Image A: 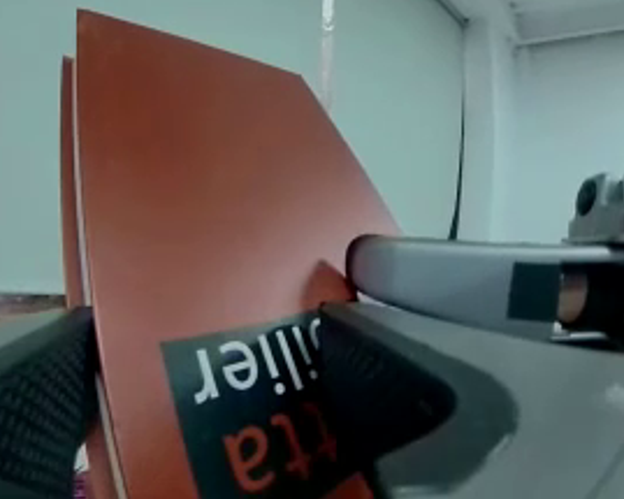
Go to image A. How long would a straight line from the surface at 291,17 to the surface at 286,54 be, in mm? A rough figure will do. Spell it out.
one hundred sixty-two millimetres
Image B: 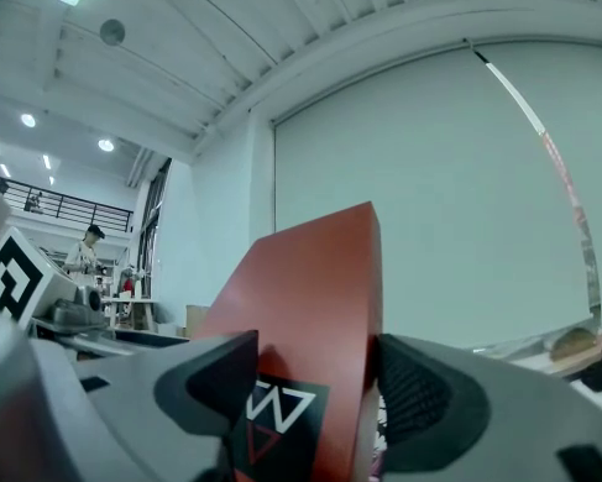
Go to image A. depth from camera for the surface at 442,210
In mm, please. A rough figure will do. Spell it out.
two thousand four hundred sixty-five millimetres
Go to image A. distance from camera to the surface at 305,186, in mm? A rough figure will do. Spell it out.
one hundred thirty-seven millimetres
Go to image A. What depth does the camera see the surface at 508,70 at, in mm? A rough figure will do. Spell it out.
two thousand nine hundred ten millimetres
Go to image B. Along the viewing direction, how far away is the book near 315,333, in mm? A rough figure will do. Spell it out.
ninety-seven millimetres
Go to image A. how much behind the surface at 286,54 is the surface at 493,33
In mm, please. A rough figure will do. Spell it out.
one thousand three hundred forty-five millimetres
